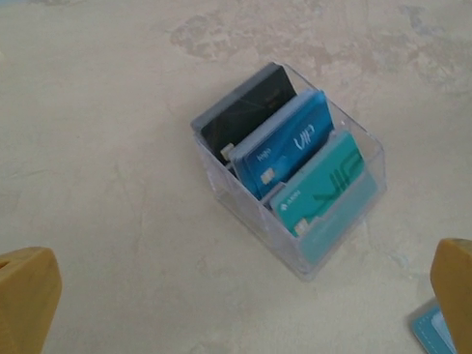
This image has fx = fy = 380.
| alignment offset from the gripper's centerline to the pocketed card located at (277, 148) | right 2.6 cm and down 6.4 cm |
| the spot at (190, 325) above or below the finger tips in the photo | below |
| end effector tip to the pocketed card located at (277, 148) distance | 17.9 cm |
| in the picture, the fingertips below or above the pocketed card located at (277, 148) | below |
